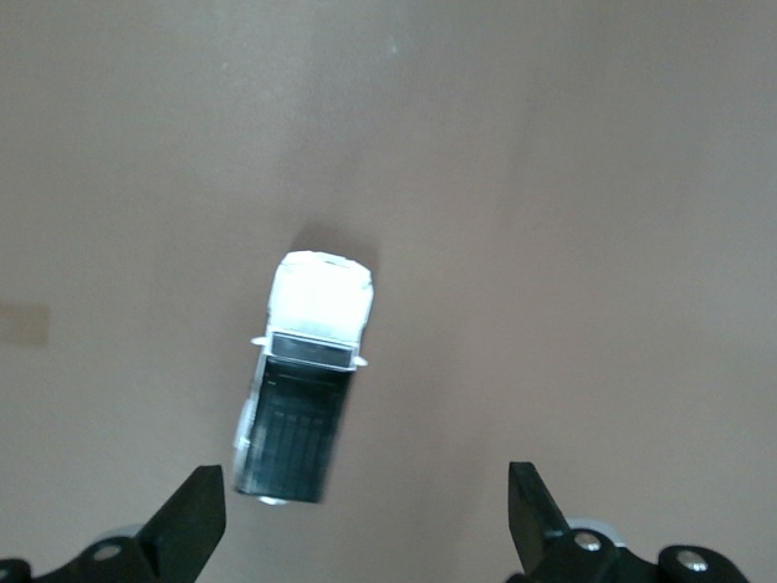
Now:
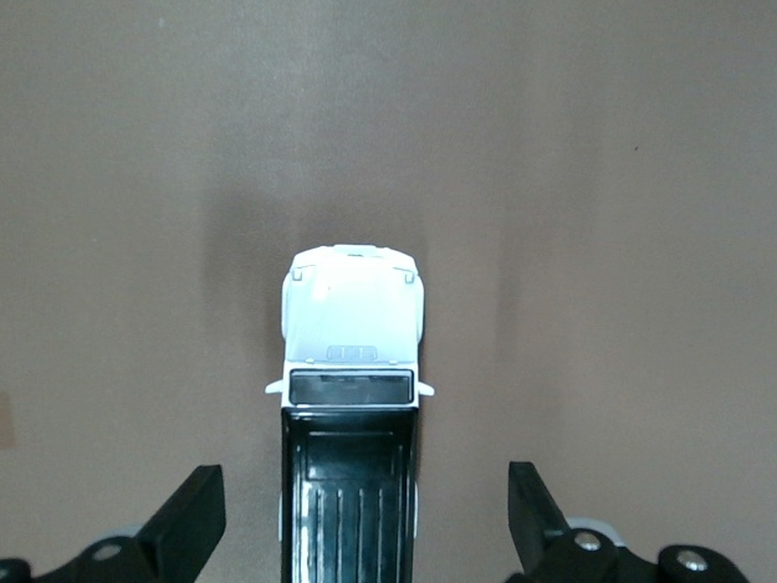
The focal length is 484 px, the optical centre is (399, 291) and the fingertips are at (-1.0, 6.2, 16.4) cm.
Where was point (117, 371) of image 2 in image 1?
[137, 307]
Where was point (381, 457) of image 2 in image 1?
[322, 398]
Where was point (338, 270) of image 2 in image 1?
[317, 270]
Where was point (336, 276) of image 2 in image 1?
[315, 274]
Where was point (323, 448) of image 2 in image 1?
[286, 385]
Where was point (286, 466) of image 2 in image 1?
[259, 393]
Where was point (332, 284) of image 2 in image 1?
[311, 279]
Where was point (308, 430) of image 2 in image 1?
[278, 373]
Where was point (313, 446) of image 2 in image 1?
[279, 383]
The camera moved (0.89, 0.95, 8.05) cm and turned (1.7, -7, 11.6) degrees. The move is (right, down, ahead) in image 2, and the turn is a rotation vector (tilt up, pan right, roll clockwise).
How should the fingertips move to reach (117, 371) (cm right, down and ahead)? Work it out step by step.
Match in image 1: (137, 307)
Lens distortion: small
Corrected for the turn = (137, 307) rotated by (-1.7, 7, -11.6) degrees = (217, 364)
Shift in x = 217 - 117 = 100 px
Pixels from centre = 217 - 399 = -182 px
Depth = (focal length * move right - pixels from centre * move ahead) / shift = (484 * 0.89 - (-182) * 8.05) / 100 = (430.76 - (-1465.1)) / 100 = 1895.86 / 100 = 19.0 cm
Right of the camera = (x - centre x) * depth / focal length = (117 - 399) * 19.0 / 484 = -11.1 cm
Down from the camera = (y - centre y) * depth / focal length = (371 - 291) * 19.0 / 484 = 3.1 cm
Offset = (right, down, depth) - fingertips = (-11.1, 3.1, 19.0) - (-1.0, 6.2, 16.4) = (-10.1, -3.1, 2.6) cm
Would closing now pinch that exact spot? no
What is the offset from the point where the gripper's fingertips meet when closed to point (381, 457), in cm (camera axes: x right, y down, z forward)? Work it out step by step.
Match in image 1: (322, 398)
Lens distortion: small
Corrected for the turn = (322, 398) rotated by (-1.7, 7, -11.6) degrees = (405, 419)
Shift in y = 419 - 457 = -38 px
Pixels from centre = 419 - 291 = 128 px
Depth = (focal length * move down - pixels from centre * move ahead) / shift = (484 * 0.95 - 128 * 8.05) / (-38) = (459.8 - 1030.4) / (-38) = -570.6 / (-38) = 15.0 cm
Right of the camera = (x - centre x) * depth / focal length = (381 - 399) * 15.0 / 484 = -0.6 cm
Down from the camera = (y - centre y) * depth / focal length = (457 - 291) * 15.0 / 484 = 5.1 cm
Offset = (right, down, depth) - fingertips = (-0.6, 5.1, 15.0) - (-1.0, 6.2, 16.4) = (0.4, -1.1, -1.4) cm
Would closing now pinch that exact spot? maybe
